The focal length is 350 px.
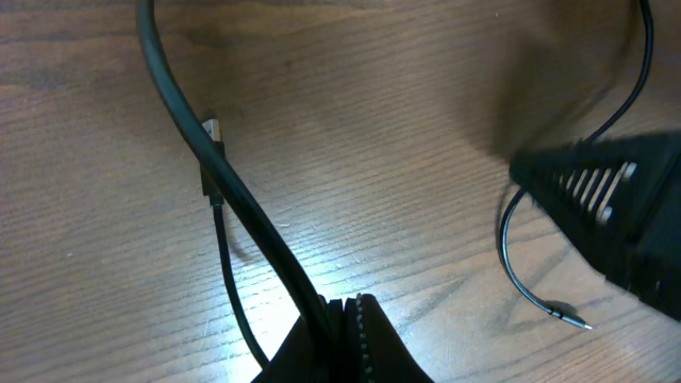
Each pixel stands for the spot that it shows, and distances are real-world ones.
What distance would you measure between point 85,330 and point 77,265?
0.036 metres

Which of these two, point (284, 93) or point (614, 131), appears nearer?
point (284, 93)

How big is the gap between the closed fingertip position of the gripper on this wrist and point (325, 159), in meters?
0.124

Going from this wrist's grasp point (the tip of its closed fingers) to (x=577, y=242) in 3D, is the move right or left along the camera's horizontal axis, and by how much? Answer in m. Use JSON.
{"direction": "right", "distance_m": 0.110}

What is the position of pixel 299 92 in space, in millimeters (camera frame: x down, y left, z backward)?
(-58, 25, -199)

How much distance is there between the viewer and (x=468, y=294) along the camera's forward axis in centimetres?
23.9

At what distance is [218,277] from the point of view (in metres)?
0.199

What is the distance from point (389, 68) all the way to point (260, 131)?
0.286 feet

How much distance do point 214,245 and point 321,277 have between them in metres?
0.066

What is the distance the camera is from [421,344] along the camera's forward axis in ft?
0.768

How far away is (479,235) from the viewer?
0.775ft

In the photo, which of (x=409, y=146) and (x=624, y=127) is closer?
(x=409, y=146)

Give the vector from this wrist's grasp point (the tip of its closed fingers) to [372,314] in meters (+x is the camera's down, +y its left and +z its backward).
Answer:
(-0.006, -0.008, 0.017)

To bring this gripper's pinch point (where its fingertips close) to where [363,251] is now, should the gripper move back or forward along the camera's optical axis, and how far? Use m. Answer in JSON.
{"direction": "forward", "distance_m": 0.123}

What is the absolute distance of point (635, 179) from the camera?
13.9 cm

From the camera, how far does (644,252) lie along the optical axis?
128 mm

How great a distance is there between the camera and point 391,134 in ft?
0.704

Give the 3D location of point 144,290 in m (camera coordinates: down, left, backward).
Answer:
(0.055, 0.110, -0.191)

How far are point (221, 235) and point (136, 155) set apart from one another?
6.2cm

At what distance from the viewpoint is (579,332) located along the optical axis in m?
0.265

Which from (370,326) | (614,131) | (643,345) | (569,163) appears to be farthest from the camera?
(643,345)

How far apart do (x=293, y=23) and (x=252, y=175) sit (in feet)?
0.291

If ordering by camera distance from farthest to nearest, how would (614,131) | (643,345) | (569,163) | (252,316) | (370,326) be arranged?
(643,345)
(614,131)
(252,316)
(569,163)
(370,326)

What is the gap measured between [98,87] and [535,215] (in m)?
0.281

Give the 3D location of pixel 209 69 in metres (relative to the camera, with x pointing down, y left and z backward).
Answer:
(-0.066, 0.073, -0.187)

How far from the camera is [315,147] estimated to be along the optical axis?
20.5cm

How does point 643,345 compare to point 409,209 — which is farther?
point 643,345
